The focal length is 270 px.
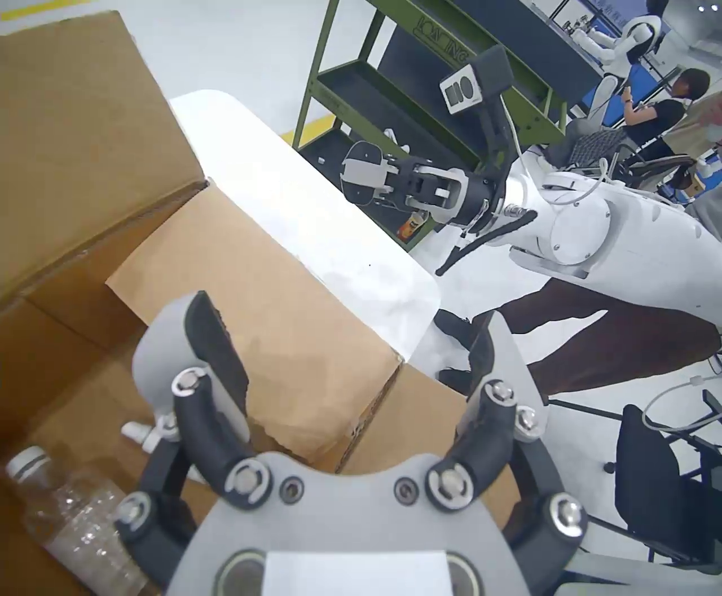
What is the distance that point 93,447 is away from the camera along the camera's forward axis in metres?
0.25

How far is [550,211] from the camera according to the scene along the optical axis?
0.27m

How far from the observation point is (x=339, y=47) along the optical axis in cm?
190.7

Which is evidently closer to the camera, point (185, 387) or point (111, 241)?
point (185, 387)

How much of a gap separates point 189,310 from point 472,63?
0.27 metres

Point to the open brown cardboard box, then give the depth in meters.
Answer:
(68, 141), 0.149 meters

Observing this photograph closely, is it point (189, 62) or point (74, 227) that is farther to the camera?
point (189, 62)

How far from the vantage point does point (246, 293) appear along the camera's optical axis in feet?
0.71

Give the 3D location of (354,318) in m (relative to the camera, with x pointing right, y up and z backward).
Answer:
(0.003, -0.015, -0.236)

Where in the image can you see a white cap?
(28, 463)

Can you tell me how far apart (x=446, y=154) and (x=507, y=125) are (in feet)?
3.25

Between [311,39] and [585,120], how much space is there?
2.40 metres

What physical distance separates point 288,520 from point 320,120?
1803mm

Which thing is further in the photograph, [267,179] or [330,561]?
[267,179]

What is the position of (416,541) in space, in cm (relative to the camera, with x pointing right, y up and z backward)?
(1.4, -5.0, -5.4)

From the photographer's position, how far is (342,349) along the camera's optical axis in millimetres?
226

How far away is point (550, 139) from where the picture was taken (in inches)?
27.03

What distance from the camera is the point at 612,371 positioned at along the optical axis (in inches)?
25.89

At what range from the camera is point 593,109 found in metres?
2.19

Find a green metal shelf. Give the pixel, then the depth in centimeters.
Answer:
(350, 74), 104.4 centimeters
